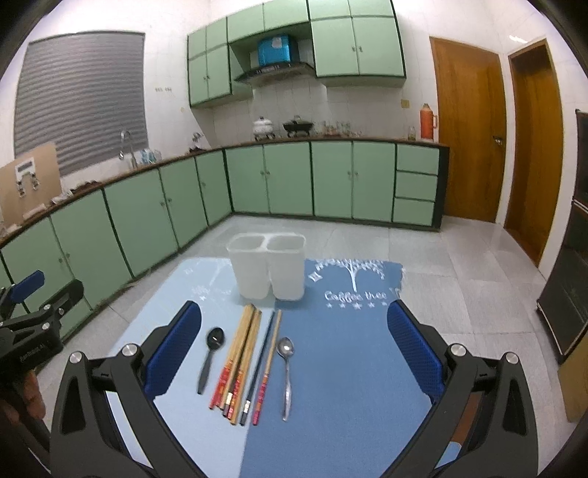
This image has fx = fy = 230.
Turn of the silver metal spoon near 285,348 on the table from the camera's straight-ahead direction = 2°
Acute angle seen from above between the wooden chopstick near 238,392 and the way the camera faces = 6°
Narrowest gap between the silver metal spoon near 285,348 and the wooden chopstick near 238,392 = 4 centimetres
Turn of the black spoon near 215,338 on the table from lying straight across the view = 82°
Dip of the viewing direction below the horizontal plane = 27°
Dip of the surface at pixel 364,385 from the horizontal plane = 0°
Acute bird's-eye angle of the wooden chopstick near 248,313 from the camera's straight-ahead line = 9°
